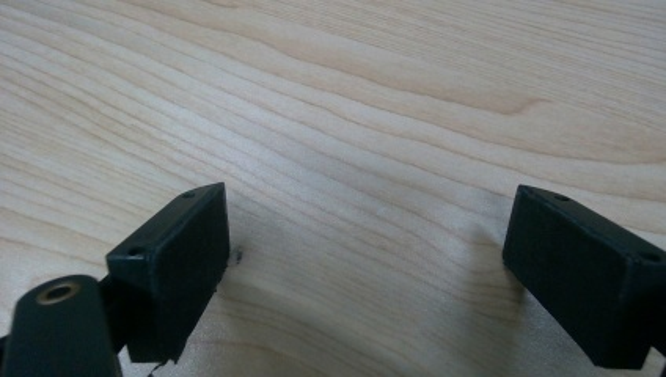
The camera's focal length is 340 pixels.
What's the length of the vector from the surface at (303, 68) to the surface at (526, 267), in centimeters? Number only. 10.5
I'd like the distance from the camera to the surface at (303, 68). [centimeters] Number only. 13.7
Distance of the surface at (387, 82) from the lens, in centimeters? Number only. 13.3
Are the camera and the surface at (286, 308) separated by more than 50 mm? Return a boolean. True
